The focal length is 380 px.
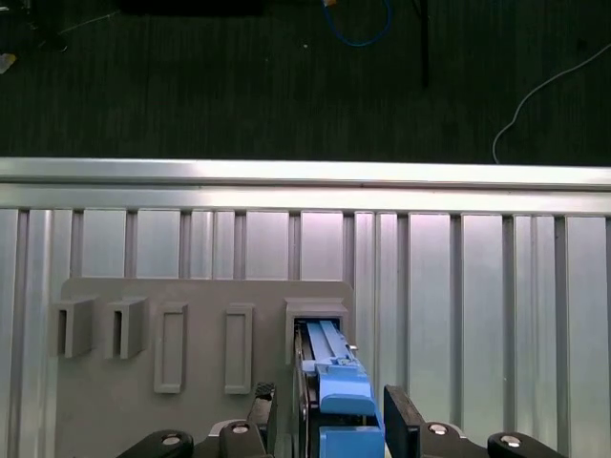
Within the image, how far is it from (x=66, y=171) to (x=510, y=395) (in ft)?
1.20

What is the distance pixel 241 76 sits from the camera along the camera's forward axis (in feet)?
3.65

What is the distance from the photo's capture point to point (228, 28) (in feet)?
3.67

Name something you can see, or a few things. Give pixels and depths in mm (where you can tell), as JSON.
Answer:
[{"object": "disk", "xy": [329, 353]}, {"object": "white cable", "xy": [541, 86]}, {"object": "blue cable", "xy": [359, 45]}, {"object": "grey holder", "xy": [197, 290], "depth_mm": 265}]

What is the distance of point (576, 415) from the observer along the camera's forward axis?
0.902 feet

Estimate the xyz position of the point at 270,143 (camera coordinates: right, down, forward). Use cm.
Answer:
(-10.3, -26.4, 110.4)

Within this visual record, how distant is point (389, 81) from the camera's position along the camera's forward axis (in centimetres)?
112.6

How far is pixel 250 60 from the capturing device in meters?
1.12

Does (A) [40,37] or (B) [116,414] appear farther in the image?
(A) [40,37]

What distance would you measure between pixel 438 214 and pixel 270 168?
129 millimetres

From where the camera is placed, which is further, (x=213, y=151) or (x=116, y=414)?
(x=213, y=151)

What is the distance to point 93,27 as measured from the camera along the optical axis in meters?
1.11

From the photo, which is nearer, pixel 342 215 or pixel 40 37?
pixel 342 215

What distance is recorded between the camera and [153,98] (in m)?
1.10

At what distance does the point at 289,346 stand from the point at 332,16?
1.16 meters

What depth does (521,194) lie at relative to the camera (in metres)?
0.28

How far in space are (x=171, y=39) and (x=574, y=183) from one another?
1.16 meters

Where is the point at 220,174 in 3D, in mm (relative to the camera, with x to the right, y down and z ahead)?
(-63, -44, 276)
